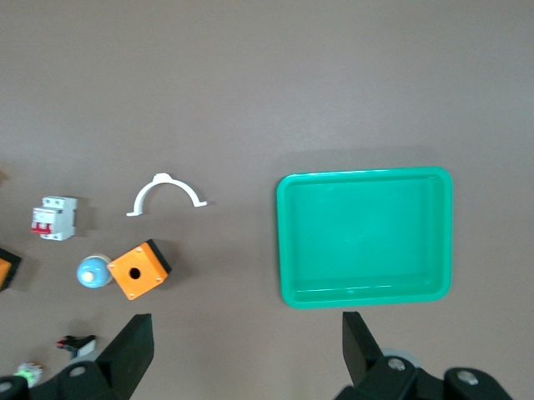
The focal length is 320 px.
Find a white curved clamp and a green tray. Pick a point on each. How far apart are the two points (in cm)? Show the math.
White curved clamp: at (160, 178), depth: about 60.3 cm
Green tray: at (365, 235), depth: about 63.3 cm
Difference across the image: about 40.7 cm
Depth difference = 63.3 - 60.3 = 3.0 cm
Total distance = sqrt(difference across the image^2 + depth difference^2) = sqrt(40.7^2 + 3.0^2) = 40.8 cm
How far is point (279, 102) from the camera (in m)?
0.60
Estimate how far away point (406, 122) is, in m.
0.61
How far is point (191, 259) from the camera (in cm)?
63.8
